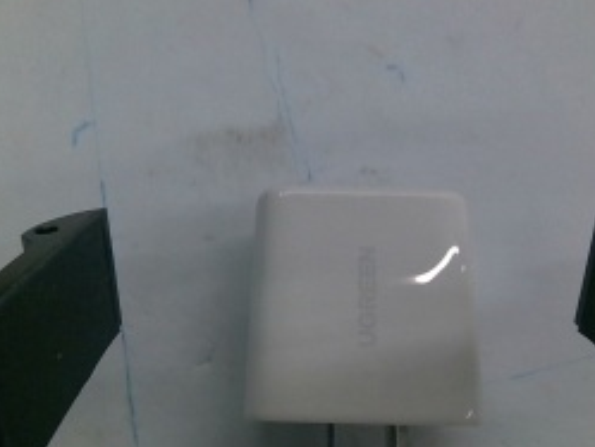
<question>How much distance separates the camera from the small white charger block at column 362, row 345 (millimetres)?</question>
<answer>103 mm.</answer>
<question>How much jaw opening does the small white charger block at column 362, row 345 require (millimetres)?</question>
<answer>43 mm.</answer>
